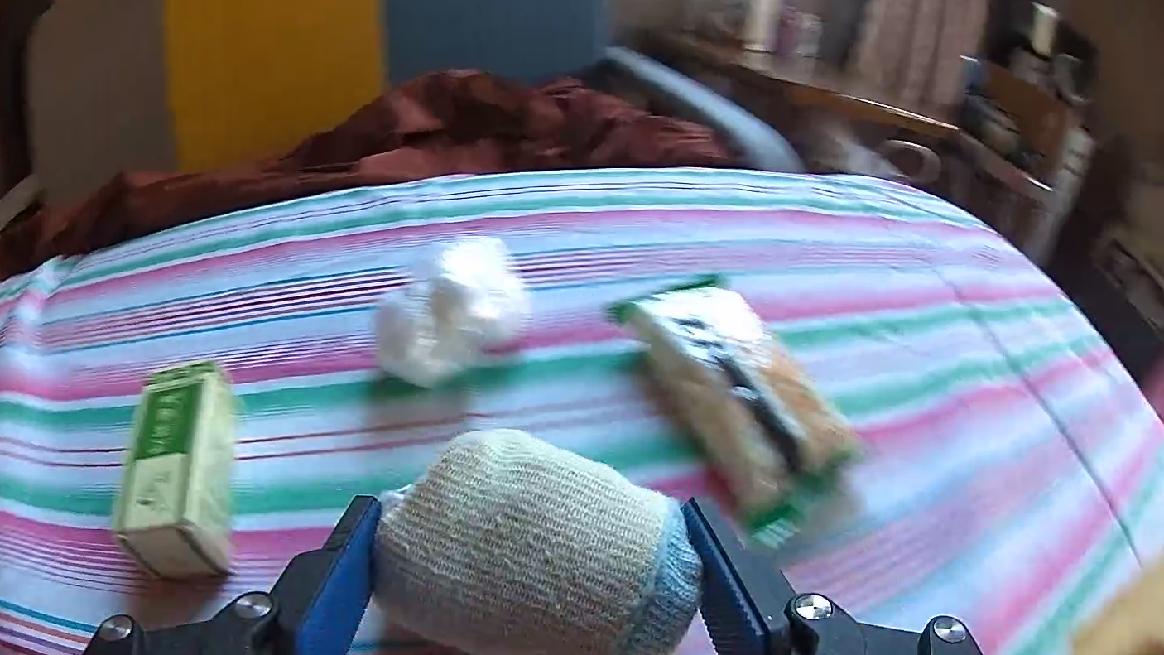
### How far off is the green-edged snack packet from whoever took this picture?
a. 0.159 metres b. 0.237 metres
a

### How wide is the crumpled white tissue from the gripper's point of view?
a. 0.024 metres b. 0.045 metres
b

### Which object lies further away from the lens, the pale blue cuff or the small green-and-cream carton?
a. the small green-and-cream carton b. the pale blue cuff
a

### Can you estimate how far the crumpled white tissue located at (449,309) is from the pale blue cuff located at (661,614)?
a. 0.126 metres b. 0.227 metres c. 0.411 metres
a

